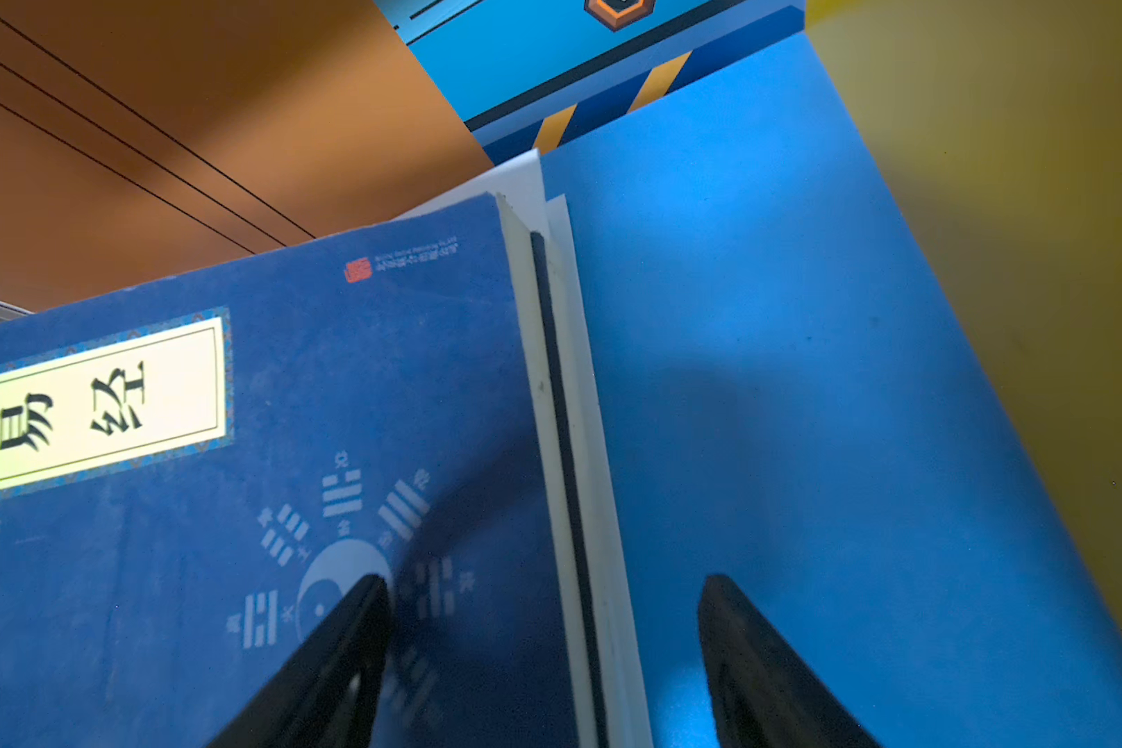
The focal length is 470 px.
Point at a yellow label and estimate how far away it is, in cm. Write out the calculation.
Position in the image: (126, 401)
Edges: (55, 359), (83, 471)
Size in pixels = sqrt((83 - 55)^2 + (471 - 359)^2) = 115 px
Real size ≈ 3.2 cm
Depth = focal length * real size / size in pixels = 470 * 3.2 / 115 = 13.1 cm
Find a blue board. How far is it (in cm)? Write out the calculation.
Position in the image: (820, 467)
Edges: (628, 576), (991, 389)
Size in pixels = sqrt((991 - 628)^2 + (576 - 389)^2) = 408 px
Real size ≈ 9.6 cm
Depth = focal length * real size / size in pixels = 470 * 9.6 / 408 = 11.1 cm
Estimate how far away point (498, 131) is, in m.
0.361
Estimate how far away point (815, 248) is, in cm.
13.6
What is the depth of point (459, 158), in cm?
38.3
